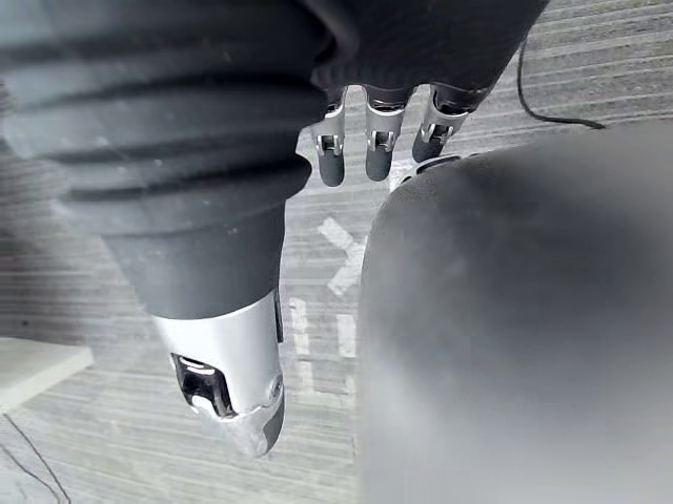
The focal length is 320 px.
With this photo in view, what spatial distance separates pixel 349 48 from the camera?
2.62 inches

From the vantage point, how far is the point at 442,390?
2.57 inches

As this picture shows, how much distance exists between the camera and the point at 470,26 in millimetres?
72

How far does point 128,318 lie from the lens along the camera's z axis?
0.955m

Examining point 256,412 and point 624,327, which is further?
point 256,412

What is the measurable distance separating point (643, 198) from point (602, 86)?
25.66 inches

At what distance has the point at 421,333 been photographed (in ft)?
0.243

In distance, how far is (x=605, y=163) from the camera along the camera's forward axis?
0.072 meters

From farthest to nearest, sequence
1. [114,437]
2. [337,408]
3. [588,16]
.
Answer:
[114,437] → [337,408] → [588,16]

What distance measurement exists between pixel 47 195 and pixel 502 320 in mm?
1255

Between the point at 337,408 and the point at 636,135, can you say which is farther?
the point at 337,408

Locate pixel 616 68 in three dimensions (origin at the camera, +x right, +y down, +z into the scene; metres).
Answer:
(0.465, -0.315, 0.501)

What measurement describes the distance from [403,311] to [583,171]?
0.053 m

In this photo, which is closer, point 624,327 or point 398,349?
point 624,327

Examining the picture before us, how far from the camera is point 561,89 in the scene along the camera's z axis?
20.84 inches

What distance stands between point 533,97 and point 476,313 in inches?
25.39

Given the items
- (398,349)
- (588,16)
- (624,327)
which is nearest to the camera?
(624,327)

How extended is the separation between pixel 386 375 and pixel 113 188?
2.61 inches

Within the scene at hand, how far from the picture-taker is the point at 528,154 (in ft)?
0.280

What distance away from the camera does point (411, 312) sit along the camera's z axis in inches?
3.09

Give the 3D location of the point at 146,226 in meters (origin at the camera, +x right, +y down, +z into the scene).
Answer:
(-0.025, -0.005, 0.045)

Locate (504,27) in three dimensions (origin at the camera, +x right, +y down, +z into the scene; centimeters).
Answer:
(4.1, -5.5, 7.3)

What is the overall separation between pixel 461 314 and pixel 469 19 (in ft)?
0.213
